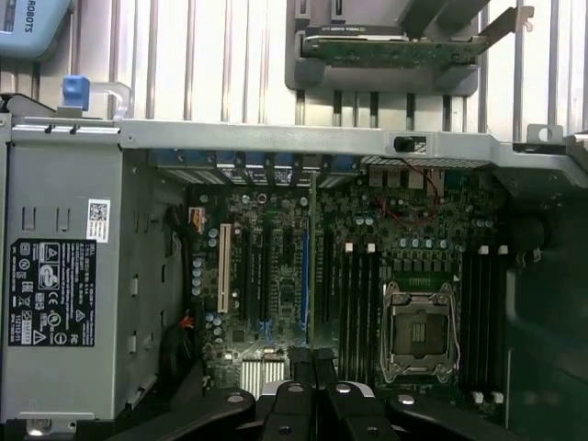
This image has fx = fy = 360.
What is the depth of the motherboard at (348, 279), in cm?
36.5
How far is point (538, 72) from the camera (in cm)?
39.8
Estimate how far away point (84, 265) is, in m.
0.215
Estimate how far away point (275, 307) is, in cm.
36.5
